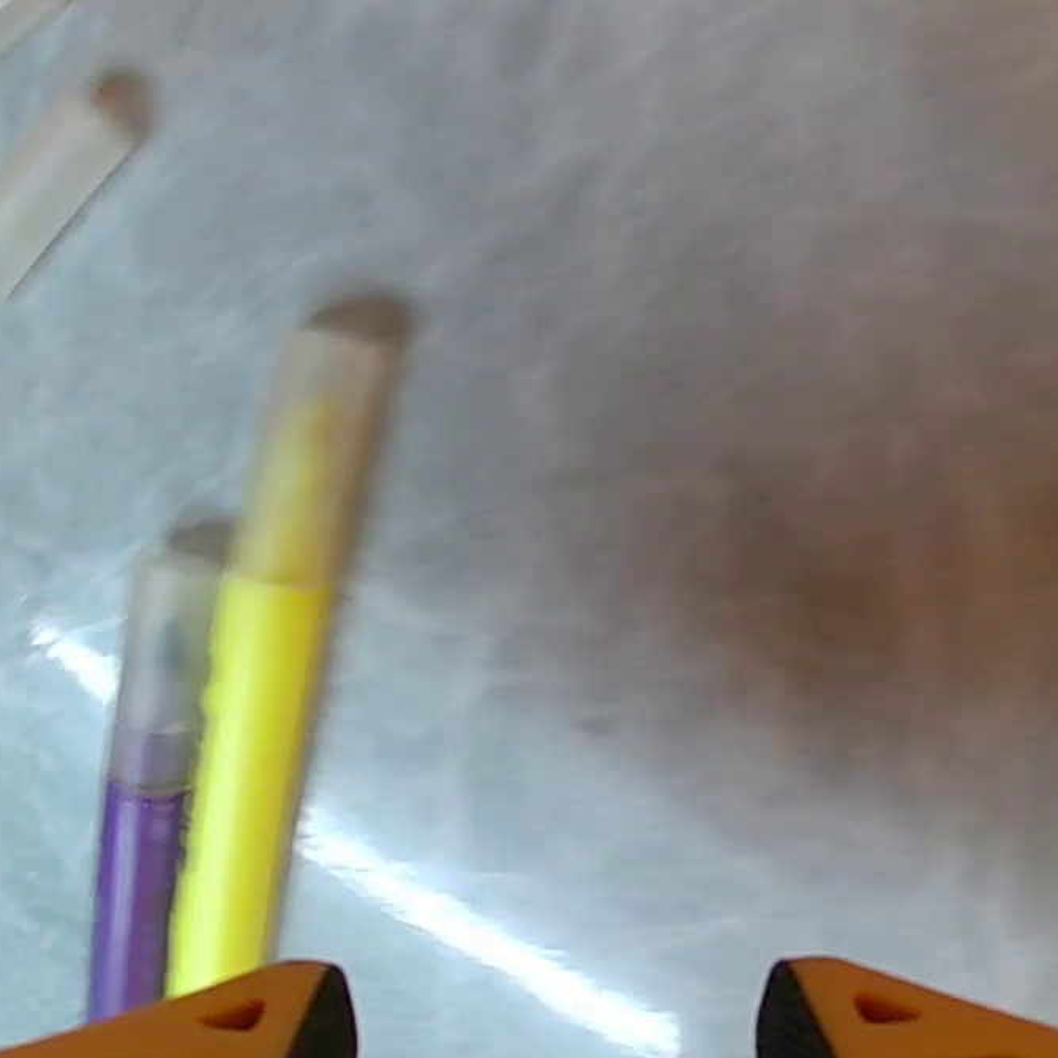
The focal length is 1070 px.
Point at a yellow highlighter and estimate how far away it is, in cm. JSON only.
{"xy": [333, 382], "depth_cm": 15.1}
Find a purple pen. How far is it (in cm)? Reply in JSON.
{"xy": [165, 652], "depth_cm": 15.3}
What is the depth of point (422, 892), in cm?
15.6
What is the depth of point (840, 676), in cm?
14.8
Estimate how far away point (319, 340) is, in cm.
15.3
